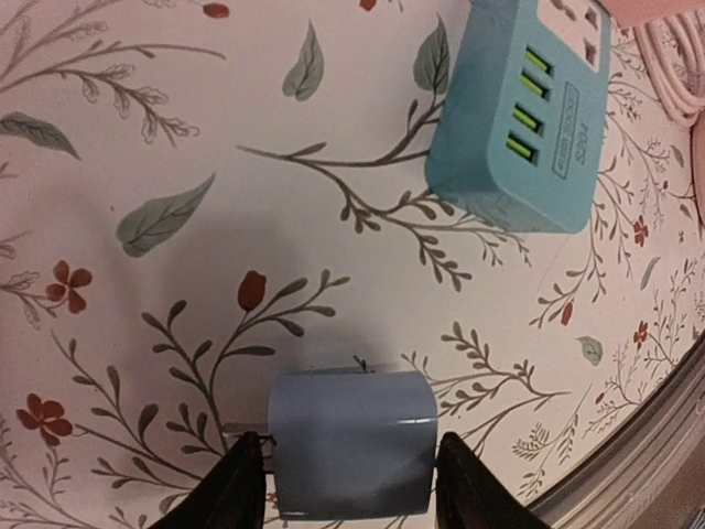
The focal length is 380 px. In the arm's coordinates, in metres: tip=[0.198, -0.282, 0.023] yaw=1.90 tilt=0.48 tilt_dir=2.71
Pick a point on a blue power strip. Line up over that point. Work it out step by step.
Blue power strip: at (518, 140)
Spot straight below the gripper: (350, 453)
Offset right in the picture ≈ 0.048 m
Offset up in the picture ≈ 0.086 m
Picture right, in the arm's axes = (cos(yaw), sin(yaw)) = (cos(1.90), sin(1.90)) = (-0.323, 0.946)
Picture up, in the arm's axes = (-sin(yaw), cos(yaw)) = (-0.946, -0.323)
Move = offset right × picture right + offset up × picture up = 0.048 × (-0.323, 0.946) + 0.086 × (-0.946, -0.323) = (-0.097, 0.018) m
Goal = tip + move = (0.198, -0.282) + (-0.097, 0.018) = (0.101, -0.264) m
Distance to move = √((-0.097)² + 0.018²) = 0.099 m
Already lined up (within 0.02 m)? 0.099 ≥ 0.02, so no
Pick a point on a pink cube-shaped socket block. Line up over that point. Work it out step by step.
Pink cube-shaped socket block: at (632, 13)
Spot straight below the gripper: (350, 453)
Offset right in the picture ≈ 0.115 m
Offset up in the picture ≈ 0.151 m
Picture right, in the arm's axes = (cos(yaw), sin(yaw)) = (cos(1.90), sin(1.90)) = (-0.323, 0.946)
Picture up, in the arm's axes = (-sin(yaw), cos(yaw)) = (-0.946, -0.323)
Move = offset right × picture right + offset up × picture up = 0.115 × (-0.323, 0.946) + 0.151 × (-0.946, -0.323) = (-0.180, 0.060) m
Goal = tip + move = (0.198, -0.282) + (-0.180, 0.060) = (0.018, -0.222) m
Distance to move = √((-0.180)² + 0.060²) = 0.190 m
Already lined up (within 0.02 m)? 0.190 ≥ 0.02, so no
